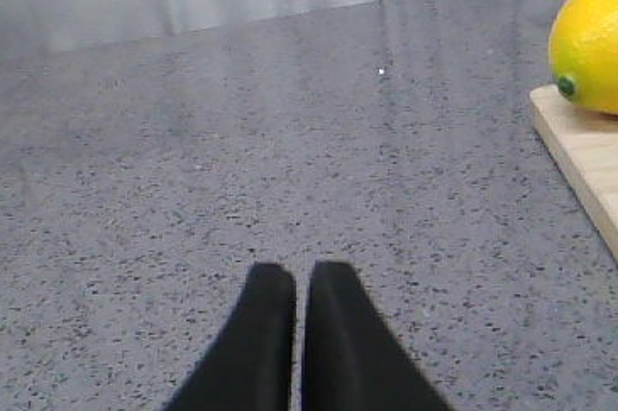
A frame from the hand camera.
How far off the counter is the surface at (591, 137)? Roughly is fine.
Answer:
approximately 0.02 m
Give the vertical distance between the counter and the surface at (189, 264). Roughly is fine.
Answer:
approximately 0.00 m
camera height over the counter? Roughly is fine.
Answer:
approximately 0.17 m
